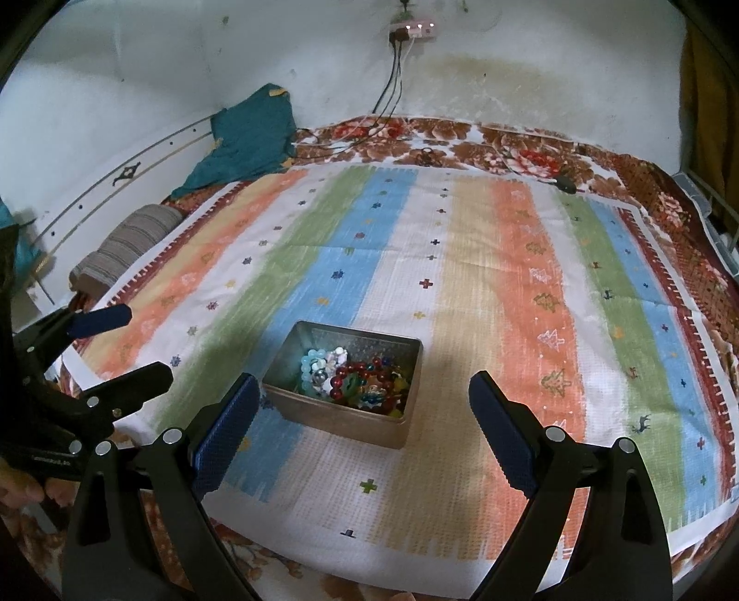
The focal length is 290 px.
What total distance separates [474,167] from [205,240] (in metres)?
0.744

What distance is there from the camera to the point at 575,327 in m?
0.328

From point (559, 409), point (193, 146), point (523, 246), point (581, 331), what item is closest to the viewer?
point (559, 409)

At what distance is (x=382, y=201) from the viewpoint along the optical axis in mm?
606

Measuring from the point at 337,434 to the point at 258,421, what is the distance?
3.63 inches

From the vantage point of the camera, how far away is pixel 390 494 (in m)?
0.217

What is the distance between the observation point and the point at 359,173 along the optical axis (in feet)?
2.404

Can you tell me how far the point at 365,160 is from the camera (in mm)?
803

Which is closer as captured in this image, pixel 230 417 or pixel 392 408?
pixel 230 417

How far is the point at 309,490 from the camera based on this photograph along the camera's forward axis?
0.222 metres

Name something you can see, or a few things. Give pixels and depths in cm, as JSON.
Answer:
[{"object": "grey metal tin", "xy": [350, 425], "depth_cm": 24.0}]

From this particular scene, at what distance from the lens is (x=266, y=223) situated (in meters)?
0.600

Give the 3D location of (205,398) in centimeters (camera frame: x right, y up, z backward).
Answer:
(-20.9, -12.3, -30.4)

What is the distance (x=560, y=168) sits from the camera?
2.142ft

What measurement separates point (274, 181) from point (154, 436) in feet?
2.433

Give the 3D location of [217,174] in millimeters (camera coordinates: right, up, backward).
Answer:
(-537, 450, -831)

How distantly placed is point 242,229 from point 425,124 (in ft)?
2.412

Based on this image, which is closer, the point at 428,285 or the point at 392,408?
the point at 392,408
